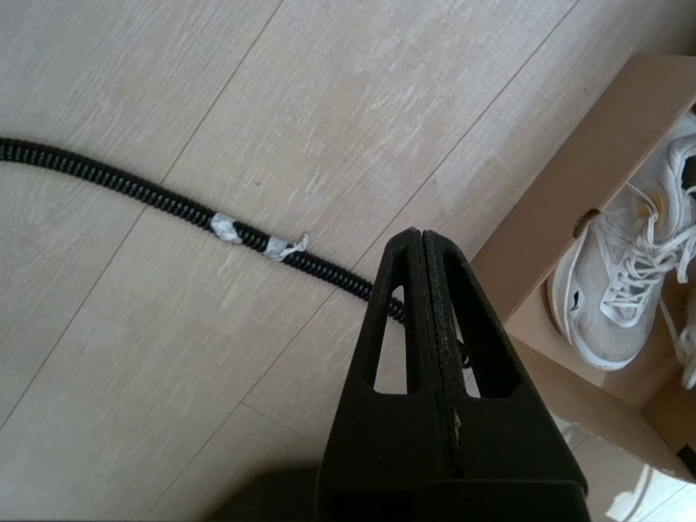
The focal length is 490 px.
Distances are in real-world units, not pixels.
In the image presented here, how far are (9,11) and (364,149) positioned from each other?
320 mm

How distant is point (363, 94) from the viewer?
46.0cm

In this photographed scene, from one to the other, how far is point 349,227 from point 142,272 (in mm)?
222

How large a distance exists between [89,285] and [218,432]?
23.3 centimetres

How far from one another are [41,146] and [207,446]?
0.39 metres

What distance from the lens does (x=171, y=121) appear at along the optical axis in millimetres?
467

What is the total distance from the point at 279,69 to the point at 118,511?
0.60 m

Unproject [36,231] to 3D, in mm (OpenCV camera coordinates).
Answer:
(-310, -29, 508)

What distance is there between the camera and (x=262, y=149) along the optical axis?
18.81 inches

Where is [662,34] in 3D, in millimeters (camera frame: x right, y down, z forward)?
(295, -213, 442)

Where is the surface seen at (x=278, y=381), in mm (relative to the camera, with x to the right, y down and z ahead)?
(-81, 142, 585)

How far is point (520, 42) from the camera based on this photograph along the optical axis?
444 mm

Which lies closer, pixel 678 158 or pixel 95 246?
pixel 678 158

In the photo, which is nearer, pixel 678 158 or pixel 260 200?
pixel 678 158

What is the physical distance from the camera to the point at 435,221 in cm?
50.9

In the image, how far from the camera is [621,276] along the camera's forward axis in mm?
470

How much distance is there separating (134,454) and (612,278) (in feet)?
1.96

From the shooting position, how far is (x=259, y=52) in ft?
1.46

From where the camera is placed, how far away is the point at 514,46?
1.460ft

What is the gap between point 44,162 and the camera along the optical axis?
468 mm
